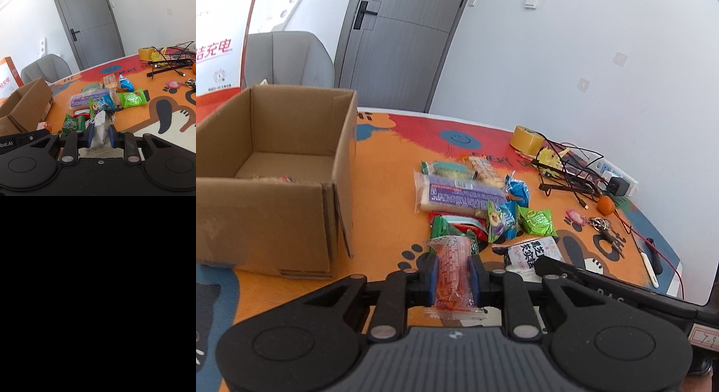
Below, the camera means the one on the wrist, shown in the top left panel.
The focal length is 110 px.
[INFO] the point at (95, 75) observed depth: 0.48 metres
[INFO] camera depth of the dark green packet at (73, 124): 0.21 metres
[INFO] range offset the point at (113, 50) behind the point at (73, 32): 0.26 metres
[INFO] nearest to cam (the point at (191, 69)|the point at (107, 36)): the point at (191, 69)
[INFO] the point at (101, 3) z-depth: 1.42 metres
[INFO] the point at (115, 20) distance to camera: 1.60 metres
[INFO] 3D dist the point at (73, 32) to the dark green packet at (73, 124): 1.86 metres
